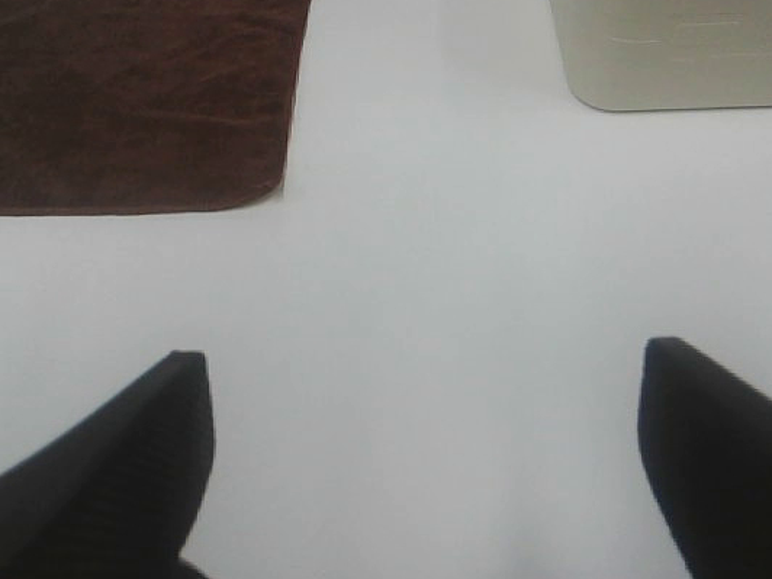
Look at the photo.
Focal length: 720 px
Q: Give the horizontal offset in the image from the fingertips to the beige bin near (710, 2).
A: 0.173 meters right to line up with the beige bin near (710, 2).
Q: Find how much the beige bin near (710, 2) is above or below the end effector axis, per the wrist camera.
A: Estimate: 0.034 meters up.
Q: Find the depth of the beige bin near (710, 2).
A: Maybe 0.416 meters.
